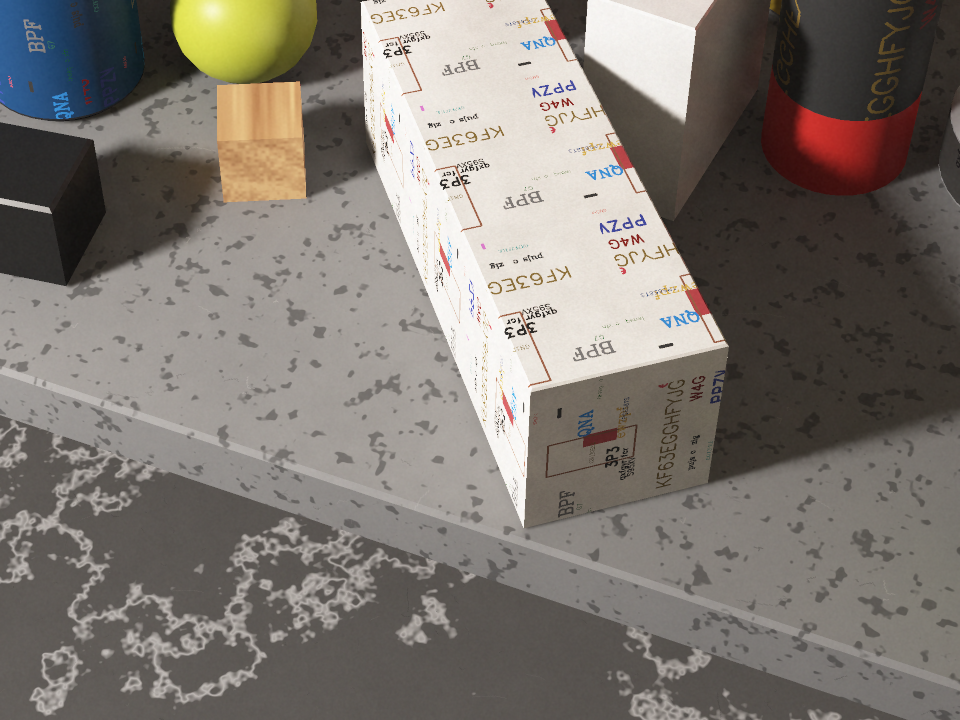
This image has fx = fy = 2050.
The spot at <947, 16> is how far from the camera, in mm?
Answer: 900
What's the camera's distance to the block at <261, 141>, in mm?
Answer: 795
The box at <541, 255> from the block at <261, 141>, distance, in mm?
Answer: 152
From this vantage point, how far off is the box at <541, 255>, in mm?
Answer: 697
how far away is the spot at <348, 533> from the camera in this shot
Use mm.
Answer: 1842
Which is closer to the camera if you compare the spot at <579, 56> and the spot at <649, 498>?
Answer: spot at <649, 498>
